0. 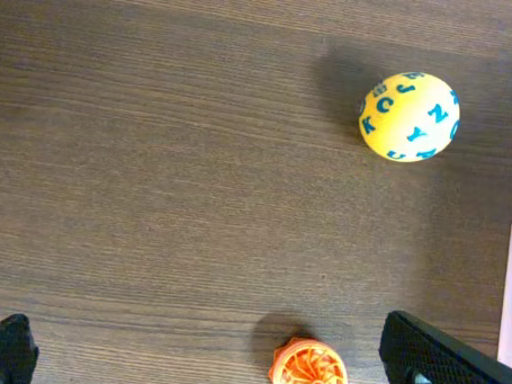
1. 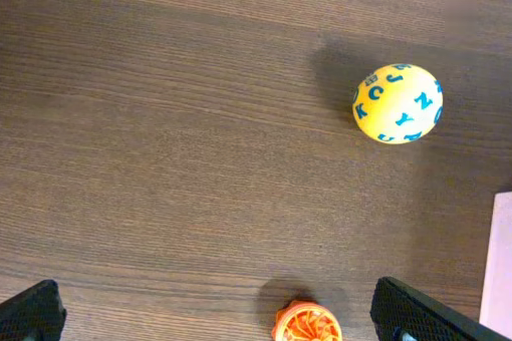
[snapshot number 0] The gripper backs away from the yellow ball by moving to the left.
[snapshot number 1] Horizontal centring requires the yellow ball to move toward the left.
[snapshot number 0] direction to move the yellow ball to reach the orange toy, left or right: left
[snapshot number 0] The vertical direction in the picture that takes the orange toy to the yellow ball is up.
